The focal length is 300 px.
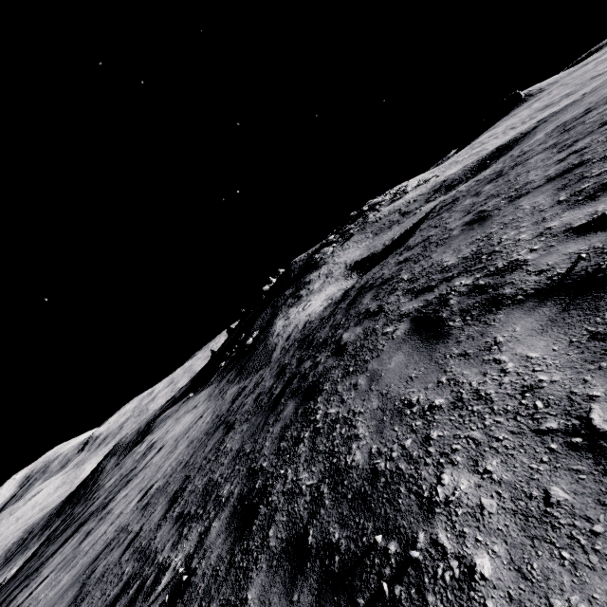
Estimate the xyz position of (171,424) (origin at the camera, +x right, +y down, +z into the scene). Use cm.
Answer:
(-994, 909, 2281)

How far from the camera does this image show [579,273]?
2.61 meters

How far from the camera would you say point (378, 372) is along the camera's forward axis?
3.80 m

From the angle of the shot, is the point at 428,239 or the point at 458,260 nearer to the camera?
the point at 458,260

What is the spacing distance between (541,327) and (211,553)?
405 centimetres

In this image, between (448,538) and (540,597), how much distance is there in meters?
0.44

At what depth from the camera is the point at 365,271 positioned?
2120 cm

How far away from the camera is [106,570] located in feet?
19.3

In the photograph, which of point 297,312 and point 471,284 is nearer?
point 471,284

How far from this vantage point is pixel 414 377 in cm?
306

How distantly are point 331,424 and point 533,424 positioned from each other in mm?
2295

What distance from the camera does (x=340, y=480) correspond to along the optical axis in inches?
104

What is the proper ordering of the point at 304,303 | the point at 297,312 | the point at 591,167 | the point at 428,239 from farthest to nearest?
the point at 304,303
the point at 297,312
the point at 428,239
the point at 591,167

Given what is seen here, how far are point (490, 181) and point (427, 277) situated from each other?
251 inches

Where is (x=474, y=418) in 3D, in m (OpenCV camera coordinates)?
(1.17, 0.79, 2.07)

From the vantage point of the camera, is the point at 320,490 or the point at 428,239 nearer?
the point at 320,490

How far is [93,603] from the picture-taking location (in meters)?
4.87

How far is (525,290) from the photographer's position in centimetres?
297

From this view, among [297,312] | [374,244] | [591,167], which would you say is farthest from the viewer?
[374,244]

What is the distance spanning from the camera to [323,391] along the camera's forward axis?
191 inches

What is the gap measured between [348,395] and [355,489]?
1593mm

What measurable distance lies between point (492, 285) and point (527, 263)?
0.41m

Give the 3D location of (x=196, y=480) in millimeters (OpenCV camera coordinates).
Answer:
(-2291, 3797, 6516)
